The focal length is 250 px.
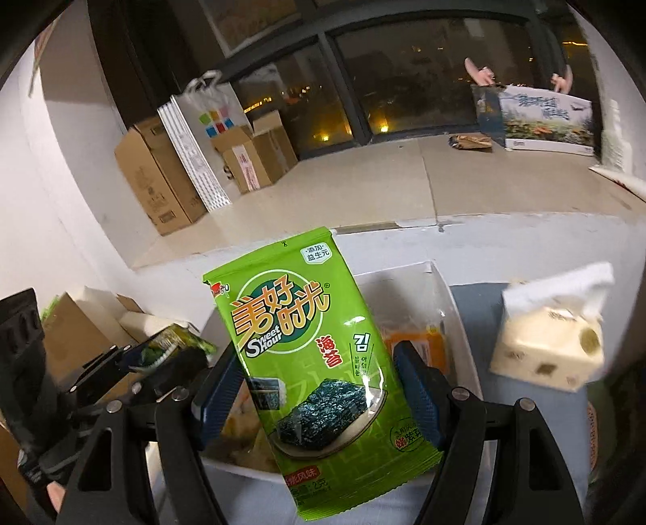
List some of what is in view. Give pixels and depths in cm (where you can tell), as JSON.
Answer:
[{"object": "pale tiled floor", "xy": [363, 186], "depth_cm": 43.8}, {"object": "white wall", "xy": [60, 170]}]

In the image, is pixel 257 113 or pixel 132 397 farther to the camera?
pixel 257 113

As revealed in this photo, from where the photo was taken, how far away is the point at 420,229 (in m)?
0.301

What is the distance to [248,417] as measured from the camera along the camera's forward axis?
0.733ft

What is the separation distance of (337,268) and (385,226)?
0.743 ft

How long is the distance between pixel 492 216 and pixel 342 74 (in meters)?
0.654

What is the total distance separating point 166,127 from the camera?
0.541 meters

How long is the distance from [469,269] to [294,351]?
0.313m

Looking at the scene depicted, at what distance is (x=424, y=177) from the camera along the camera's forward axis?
387mm

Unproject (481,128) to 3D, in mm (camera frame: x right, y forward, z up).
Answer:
(469, 500, 433)

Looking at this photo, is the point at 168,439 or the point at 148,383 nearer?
the point at 168,439

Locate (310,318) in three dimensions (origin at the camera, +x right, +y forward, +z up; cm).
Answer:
(-0.4, 10.9, -1.7)

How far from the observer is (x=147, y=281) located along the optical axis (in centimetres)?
68.9

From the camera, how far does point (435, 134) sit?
23.55 inches

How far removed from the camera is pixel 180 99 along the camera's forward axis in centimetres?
49.4

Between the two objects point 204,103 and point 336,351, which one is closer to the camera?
point 336,351

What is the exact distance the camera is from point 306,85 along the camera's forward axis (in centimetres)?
64.5

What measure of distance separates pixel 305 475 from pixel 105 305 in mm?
1427
